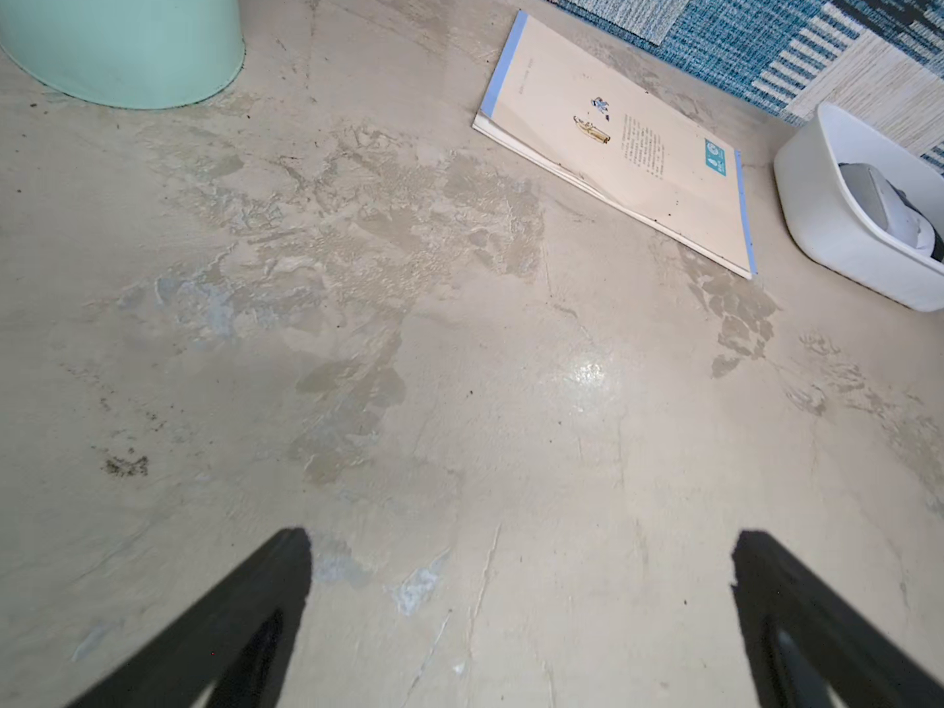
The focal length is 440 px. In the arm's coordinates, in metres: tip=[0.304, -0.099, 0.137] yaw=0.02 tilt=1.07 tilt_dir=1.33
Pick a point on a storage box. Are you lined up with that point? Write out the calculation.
Storage box: at (834, 231)
Spot straight below the gripper: (408, 570)
Error right in the picture ≈ 0.352 m
Error up in the picture ≈ 0.260 m
Picture right, in the arm's axes = (cos(yaw), sin(yaw)) = (cos(0.02), sin(0.02)) = (1.000, 0.020)
Picture up, in the arm's axes = (-sin(yaw), cos(yaw)) = (-0.020, 1.000)
Move = error right · picture right + error up · picture up = 0.352 · (1.000, 0.020) + 0.260 · (-0.020, 1.000) = (0.347, 0.267) m
New position = tip + move = (0.304, -0.099) + (0.347, 0.267) = (0.651, 0.168) m
Distance to move = √(0.347² + 0.267²) = 0.438 m
Lined up (within 0.02 m)? 0.438 ≥ 0.02, so no
